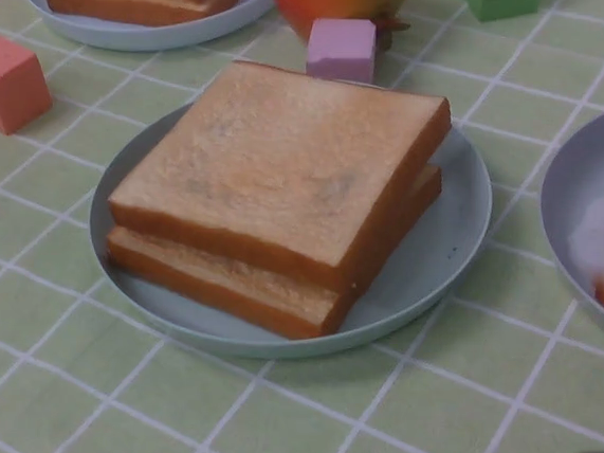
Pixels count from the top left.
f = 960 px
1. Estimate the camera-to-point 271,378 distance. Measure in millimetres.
393 millimeters.
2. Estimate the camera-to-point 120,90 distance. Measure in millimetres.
558 millimeters.
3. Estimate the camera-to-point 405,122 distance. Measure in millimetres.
437 millimeters.
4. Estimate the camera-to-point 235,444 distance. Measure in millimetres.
370 millimeters.
